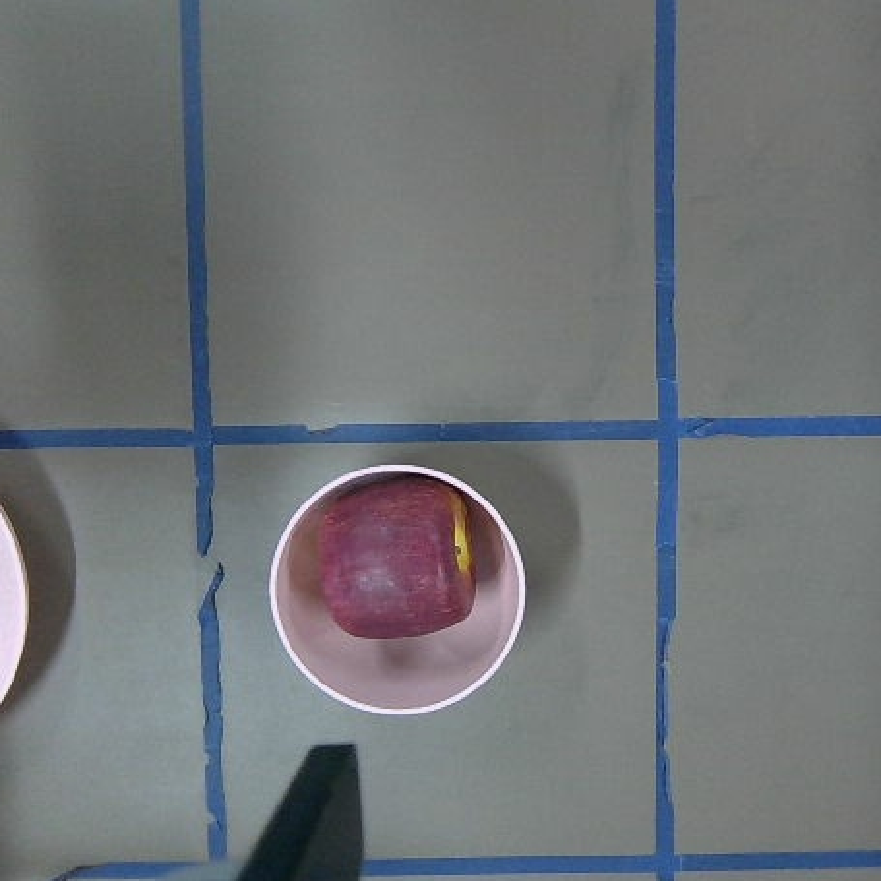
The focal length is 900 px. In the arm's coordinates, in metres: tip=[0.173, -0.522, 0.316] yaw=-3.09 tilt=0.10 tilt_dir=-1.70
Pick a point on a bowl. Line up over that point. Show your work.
Bowl: at (409, 674)
Where the gripper would land: (580, 541)
Gap right in the image ≈ -0.087 m
Gap up in the image ≈ -0.062 m
Image right, in the arm's axes = (cos(yaw), sin(yaw)) = (cos(-3.09), sin(-3.09)) = (-0.999, -0.052)
Image up, in the arm's axes = (-sin(yaw), cos(yaw)) = (0.052, -0.999)
Move = gap right * image right + gap up * image up = -0.087 * (-0.999, -0.052) + (-0.062) * (0.052, -0.999) = (0.084, 0.066) m
New position = tip + move = (0.173, -0.522) + (0.084, 0.066) = (0.257, -0.456) m
Length of the move = sqrt(0.084^2 + 0.066^2) = 0.107 m
Lined up before moving (within 0.02 m)? 0.107 >= 0.02, so no
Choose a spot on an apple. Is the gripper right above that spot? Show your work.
Apple: at (395, 535)
Where the gripper would land: (580, 541)
Gap right in the image ≈ -0.086 m
Gap up in the image ≈ 0.012 m
Image right, in the arm's axes = (cos(yaw), sin(yaw)) = (cos(-3.09), sin(-3.09)) = (-0.999, -0.052)
Image up, in the arm's axes = (-sin(yaw), cos(yaw)) = (0.052, -0.999)
Move = gap right * image right + gap up * image up = -0.086 * (-0.999, -0.052) + 0.012 * (0.052, -0.999) = (0.087, -0.008) m
New position = tip + move = (0.173, -0.522) + (0.087, -0.008) = (0.260, -0.530) m
Length of the move = sqrt(0.087^2 + (-0.008)^2) = 0.087 m
Lined up (within 0.02 m)? 0.087 >= 0.02, so no
